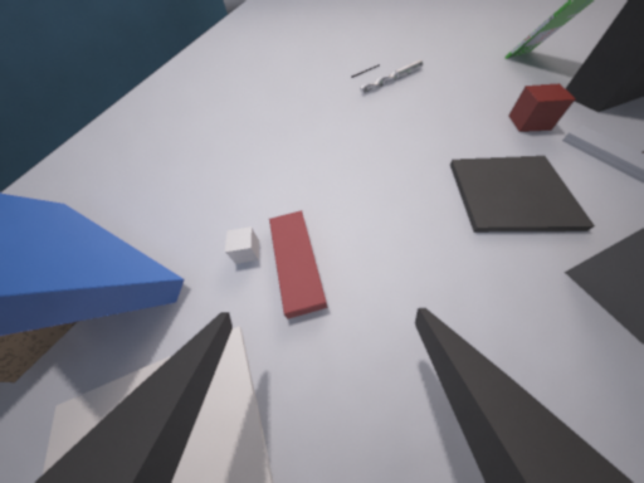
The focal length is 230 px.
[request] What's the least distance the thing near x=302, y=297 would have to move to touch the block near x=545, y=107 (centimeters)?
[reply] 23 centimetres
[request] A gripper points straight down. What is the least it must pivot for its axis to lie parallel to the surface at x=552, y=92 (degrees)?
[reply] 90 degrees
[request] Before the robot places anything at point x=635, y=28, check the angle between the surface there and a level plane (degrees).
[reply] 90 degrees
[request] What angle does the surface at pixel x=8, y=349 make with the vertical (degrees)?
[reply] 0 degrees
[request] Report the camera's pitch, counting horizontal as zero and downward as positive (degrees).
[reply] 57 degrees
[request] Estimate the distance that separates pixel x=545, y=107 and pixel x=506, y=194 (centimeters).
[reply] 10 centimetres
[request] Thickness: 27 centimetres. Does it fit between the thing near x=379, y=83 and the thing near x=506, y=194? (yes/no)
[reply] no
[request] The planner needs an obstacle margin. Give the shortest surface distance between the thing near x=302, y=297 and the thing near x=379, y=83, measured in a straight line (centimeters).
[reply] 20 centimetres
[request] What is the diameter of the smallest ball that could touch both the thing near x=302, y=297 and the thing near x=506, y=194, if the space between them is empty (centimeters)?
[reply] 12 centimetres
